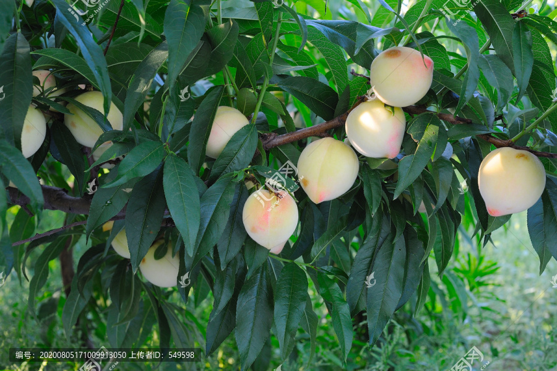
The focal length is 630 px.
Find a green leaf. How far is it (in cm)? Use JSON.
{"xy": [385, 285], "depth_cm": 68.5}
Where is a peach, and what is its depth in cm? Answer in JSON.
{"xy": [510, 181], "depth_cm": 59.6}
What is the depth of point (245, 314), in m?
0.686
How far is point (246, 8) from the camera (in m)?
0.680
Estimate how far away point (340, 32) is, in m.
0.657
